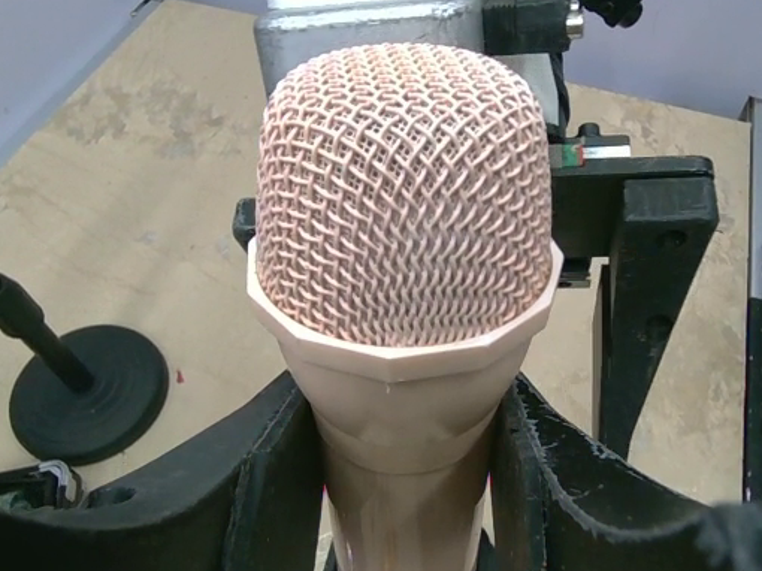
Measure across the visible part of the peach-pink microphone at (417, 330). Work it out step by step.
Real size ≈ 3.8 cm
Opposite edges: (271, 330), (538, 330)
Size in pixels = 538 - 271 = 267 px
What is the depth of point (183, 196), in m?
0.60
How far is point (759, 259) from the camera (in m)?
0.58
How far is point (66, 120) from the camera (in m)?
0.66
